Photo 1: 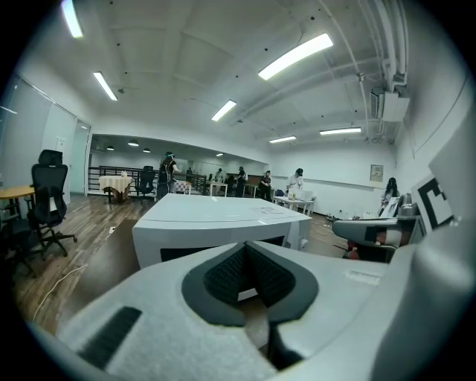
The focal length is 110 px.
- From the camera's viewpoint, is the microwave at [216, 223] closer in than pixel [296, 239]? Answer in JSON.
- {"estimate": true}
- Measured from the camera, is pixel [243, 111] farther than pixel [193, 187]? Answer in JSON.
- {"estimate": false}
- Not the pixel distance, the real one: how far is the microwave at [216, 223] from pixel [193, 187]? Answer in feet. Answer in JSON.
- {"estimate_ft": 18.6}
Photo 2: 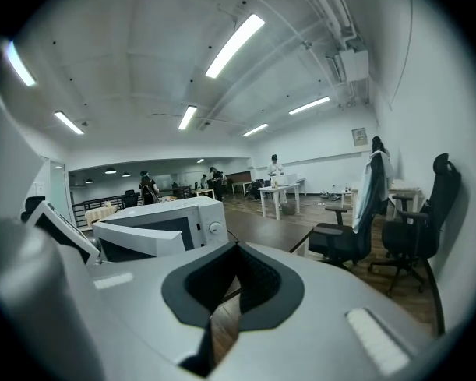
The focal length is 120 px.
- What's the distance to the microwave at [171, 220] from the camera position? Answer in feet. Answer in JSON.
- {"estimate_ft": 1.2}
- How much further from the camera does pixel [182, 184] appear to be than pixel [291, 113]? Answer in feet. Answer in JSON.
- {"estimate_ft": 7.9}
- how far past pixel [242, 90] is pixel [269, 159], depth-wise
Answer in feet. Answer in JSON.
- {"estimate_ft": 10.3}
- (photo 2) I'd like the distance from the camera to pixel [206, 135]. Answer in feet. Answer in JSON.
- {"estimate_ft": 16.2}
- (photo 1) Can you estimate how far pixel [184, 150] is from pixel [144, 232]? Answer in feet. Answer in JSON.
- {"estimate_ft": 18.8}
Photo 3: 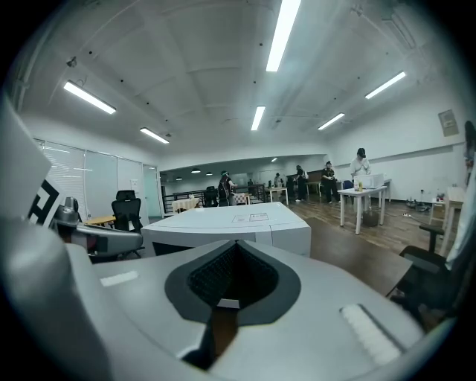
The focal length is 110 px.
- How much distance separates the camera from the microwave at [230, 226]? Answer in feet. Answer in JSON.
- {"estimate_ft": 0.8}
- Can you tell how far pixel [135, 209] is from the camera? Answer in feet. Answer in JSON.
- {"estimate_ft": 5.8}
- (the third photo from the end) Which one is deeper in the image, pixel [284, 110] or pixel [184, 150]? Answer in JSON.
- {"estimate": "pixel [184, 150]"}
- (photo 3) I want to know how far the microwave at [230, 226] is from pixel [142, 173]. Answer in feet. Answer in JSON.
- {"estimate_ft": 17.7}
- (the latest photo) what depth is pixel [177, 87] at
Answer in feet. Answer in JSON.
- {"estimate_ft": 7.1}
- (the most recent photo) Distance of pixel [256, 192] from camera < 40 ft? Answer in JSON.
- {"estimate": true}
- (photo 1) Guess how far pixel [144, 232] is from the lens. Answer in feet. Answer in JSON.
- {"estimate_ft": 0.4}
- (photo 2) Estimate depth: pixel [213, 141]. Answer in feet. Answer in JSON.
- {"estimate_ft": 17.0}
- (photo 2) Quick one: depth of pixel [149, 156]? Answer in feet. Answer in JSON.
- {"estimate_ft": 12.0}
